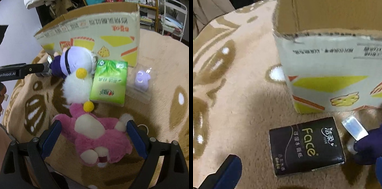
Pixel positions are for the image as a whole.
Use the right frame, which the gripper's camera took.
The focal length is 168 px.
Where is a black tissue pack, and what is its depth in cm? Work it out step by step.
Location: (305, 146)
Edge pixels: (270, 154), (340, 139)
Apparent size = √((340 − 270)² + (154 − 139)²) = 72 px
Real size ≈ 6.3 cm
Depth = focal length × real size / apparent size = 168 × 6.3 / 72 = 14.7 cm
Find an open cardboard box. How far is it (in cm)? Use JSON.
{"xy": [365, 62], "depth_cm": 10.4}
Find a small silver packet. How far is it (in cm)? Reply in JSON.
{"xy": [354, 127], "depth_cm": 13.3}
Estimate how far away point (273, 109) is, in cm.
18.7
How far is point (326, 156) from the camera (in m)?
0.14
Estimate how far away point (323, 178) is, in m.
0.15
